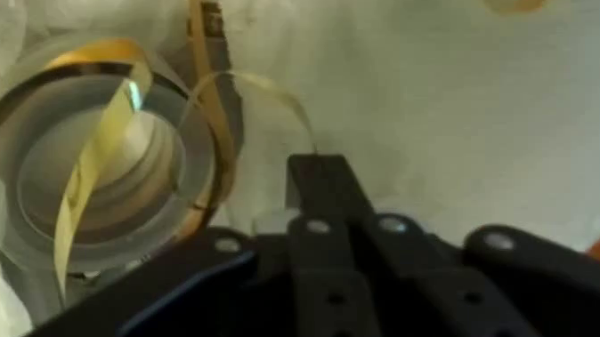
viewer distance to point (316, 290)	10 cm
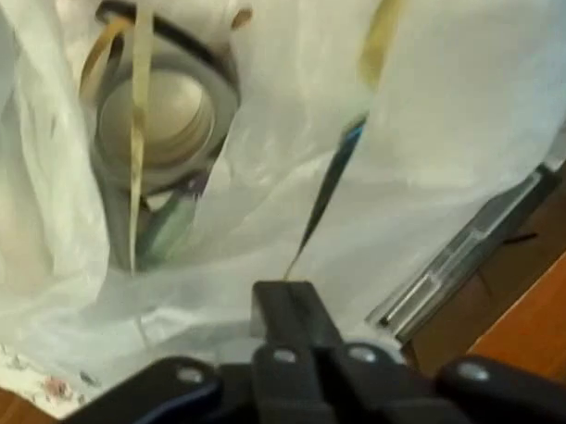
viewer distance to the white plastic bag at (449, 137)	31 cm
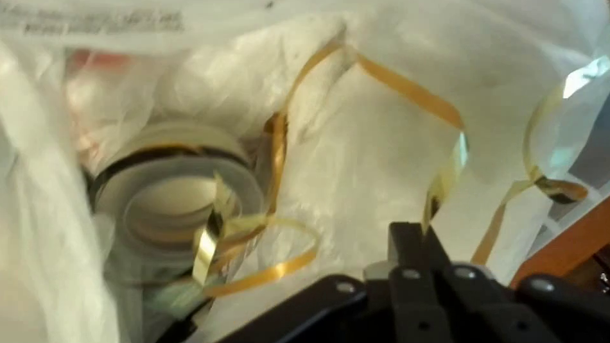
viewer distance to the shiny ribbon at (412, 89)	22 cm
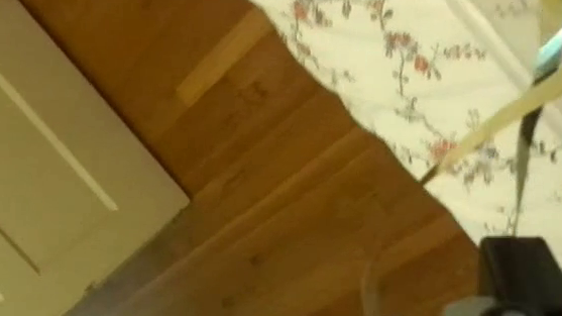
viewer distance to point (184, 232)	210 cm
